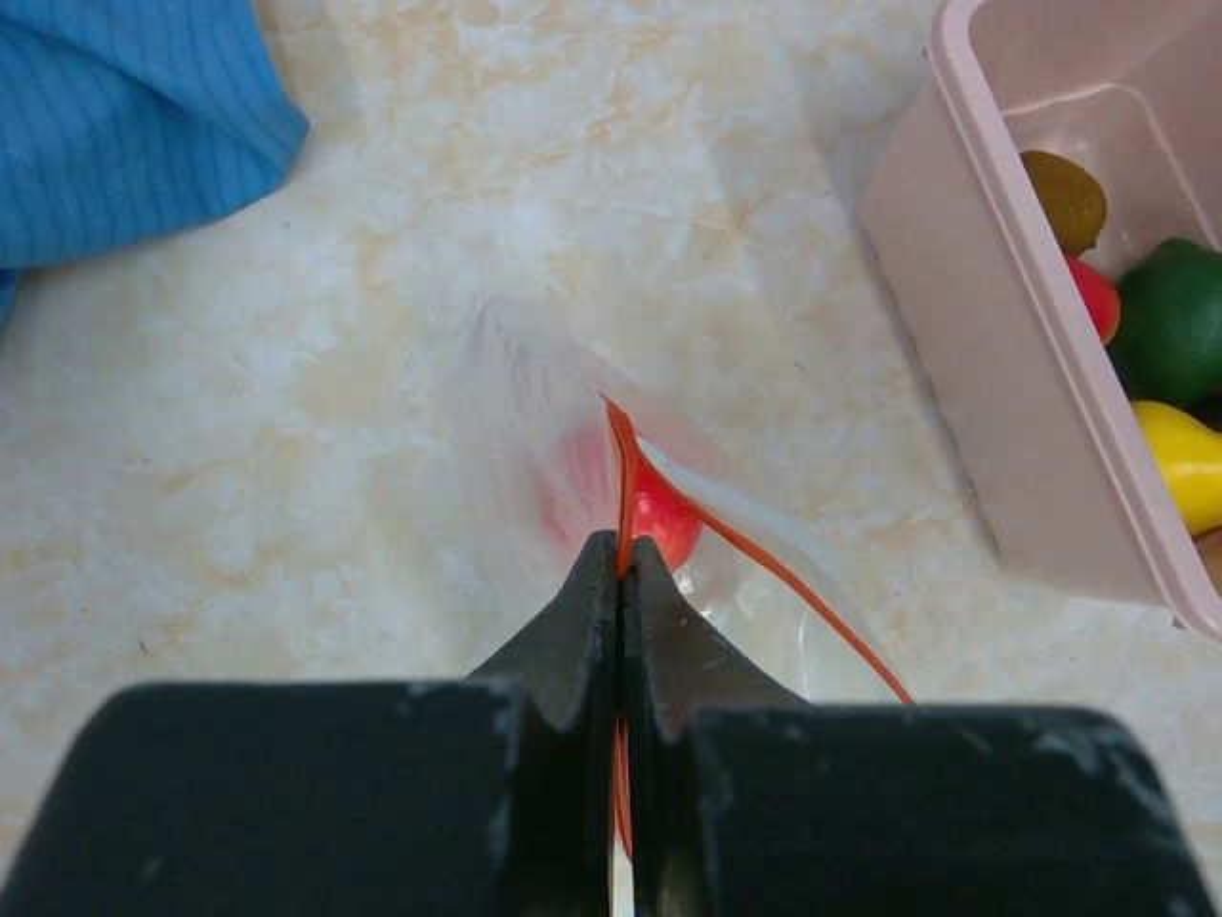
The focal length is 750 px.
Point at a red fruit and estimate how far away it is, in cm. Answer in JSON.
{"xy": [1100, 297], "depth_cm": 38.9}
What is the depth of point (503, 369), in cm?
40.2
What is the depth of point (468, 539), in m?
0.387
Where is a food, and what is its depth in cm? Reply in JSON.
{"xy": [1066, 190], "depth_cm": 40.7}
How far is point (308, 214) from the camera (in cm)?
40.4
